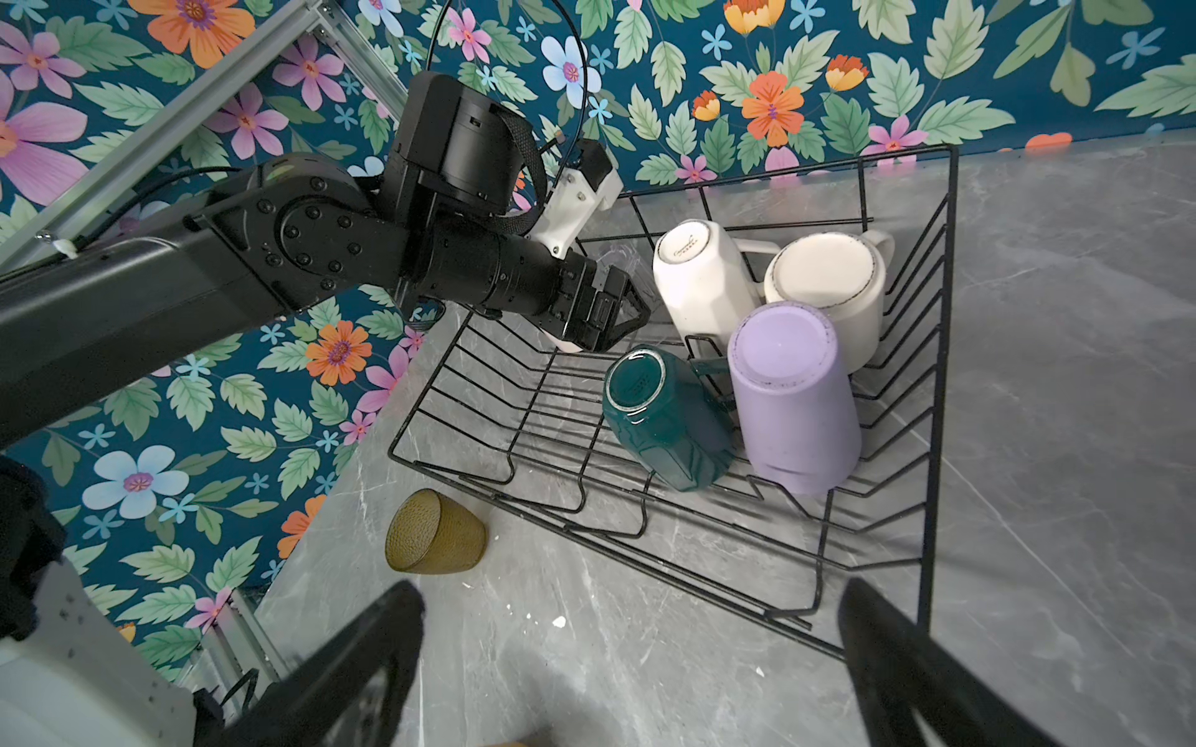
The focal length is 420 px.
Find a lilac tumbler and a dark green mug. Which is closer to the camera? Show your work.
Lilac tumbler: at (795, 403), depth ≈ 23.6 cm
Dark green mug: at (666, 418), depth ≈ 28.7 cm
Comparison: 23.6 < 28.7
Closer: lilac tumbler
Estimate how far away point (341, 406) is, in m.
0.71
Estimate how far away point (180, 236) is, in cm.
19.2
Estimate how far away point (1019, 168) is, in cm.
39.4
